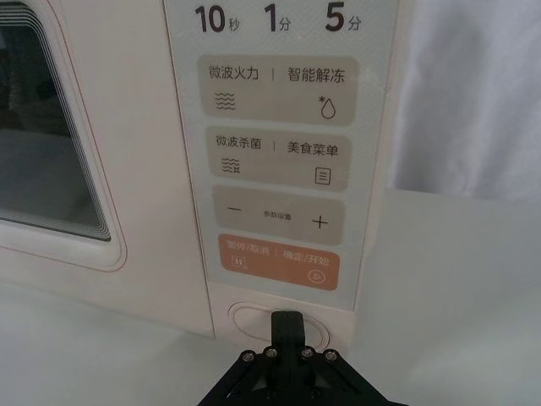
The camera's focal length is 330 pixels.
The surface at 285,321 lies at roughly 16.0cm from the camera.
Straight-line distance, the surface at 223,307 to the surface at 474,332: 17.5cm.
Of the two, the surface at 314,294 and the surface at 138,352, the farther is the surface at 138,352.
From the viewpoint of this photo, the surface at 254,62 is 11.6cm away.
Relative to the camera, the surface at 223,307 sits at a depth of 18.9cm.
